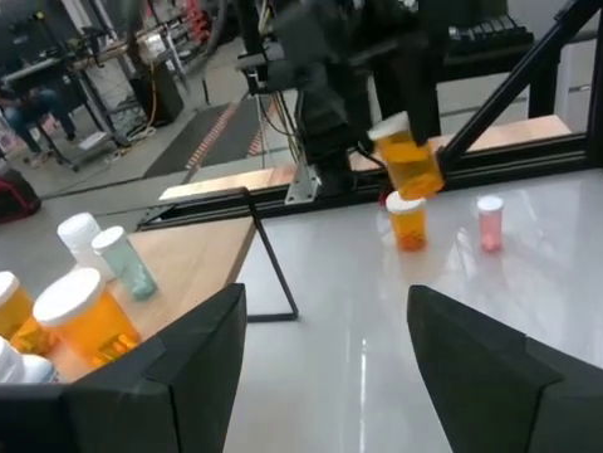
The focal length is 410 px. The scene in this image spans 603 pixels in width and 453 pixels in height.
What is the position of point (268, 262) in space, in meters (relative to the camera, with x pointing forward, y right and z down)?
(0.578, -0.048, 0.051)

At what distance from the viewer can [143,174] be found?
10.706ft

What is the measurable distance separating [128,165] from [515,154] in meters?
3.477

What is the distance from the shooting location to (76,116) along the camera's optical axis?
427.4 cm

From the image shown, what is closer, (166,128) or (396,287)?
(396,287)

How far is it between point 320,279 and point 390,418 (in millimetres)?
200

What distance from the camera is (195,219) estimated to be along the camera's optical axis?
2.303ft

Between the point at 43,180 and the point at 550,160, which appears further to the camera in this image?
the point at 43,180

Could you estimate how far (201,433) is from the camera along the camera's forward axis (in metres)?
0.071

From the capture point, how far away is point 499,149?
62.3 centimetres

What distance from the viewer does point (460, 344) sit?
0.261 feet

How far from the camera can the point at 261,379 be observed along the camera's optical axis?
42.5 centimetres

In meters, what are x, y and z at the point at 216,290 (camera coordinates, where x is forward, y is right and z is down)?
(0.325, -0.068, 0.051)

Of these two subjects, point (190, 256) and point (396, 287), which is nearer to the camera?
point (190, 256)

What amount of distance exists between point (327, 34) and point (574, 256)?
36.8 cm

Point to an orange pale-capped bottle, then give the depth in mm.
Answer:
(410, 160), 337 mm

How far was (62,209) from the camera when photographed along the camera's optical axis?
319.1cm

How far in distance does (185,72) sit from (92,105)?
50.34 inches
